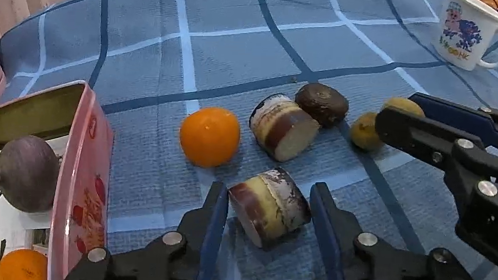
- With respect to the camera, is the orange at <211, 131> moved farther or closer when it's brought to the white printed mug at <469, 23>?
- Farther
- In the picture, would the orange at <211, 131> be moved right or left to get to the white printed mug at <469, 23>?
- Right
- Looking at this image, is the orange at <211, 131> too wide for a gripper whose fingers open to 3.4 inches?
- No
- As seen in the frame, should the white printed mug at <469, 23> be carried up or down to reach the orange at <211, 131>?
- Down
